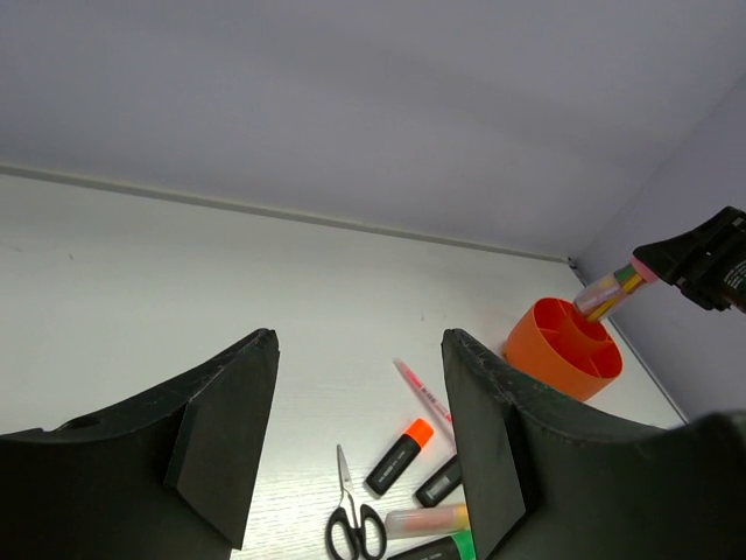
What's the remaining forward stroke to the scissors located at (351, 518) (millimeters)? 20
How far to the left or right of where the gripper is pointing is the scissors located at (351, 518) (millimeters)? Count right as positive. -18
